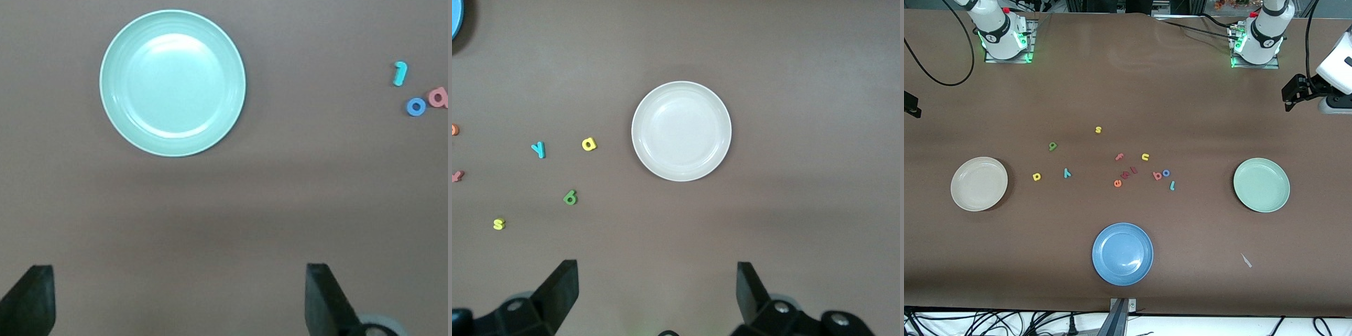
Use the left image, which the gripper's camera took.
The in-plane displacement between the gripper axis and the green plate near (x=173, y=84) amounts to 3.9 centimeters left and 6.3 centimeters up.
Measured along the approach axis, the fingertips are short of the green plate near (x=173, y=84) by 43.6 centimeters.
